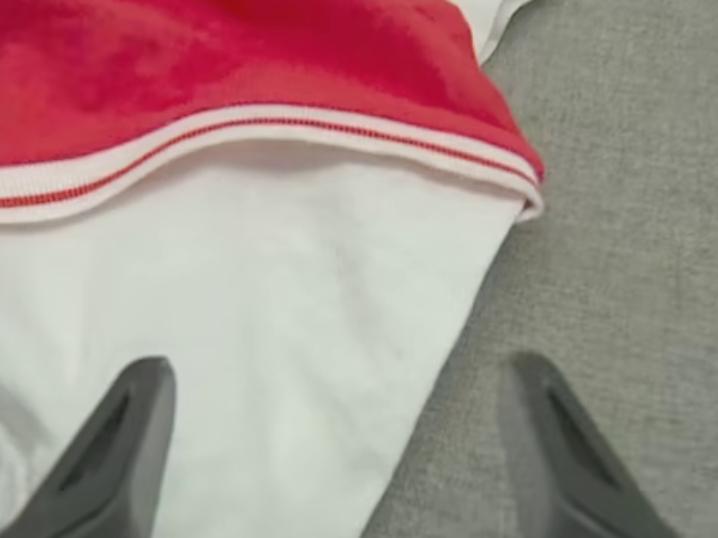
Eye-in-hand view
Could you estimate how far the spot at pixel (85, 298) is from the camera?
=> approx. 14.7 centimeters
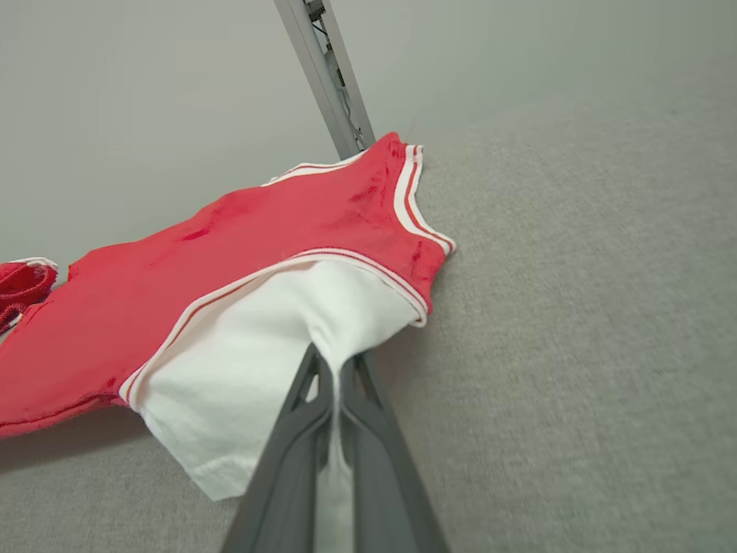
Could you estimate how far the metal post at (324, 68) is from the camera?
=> approx. 63.1 centimeters
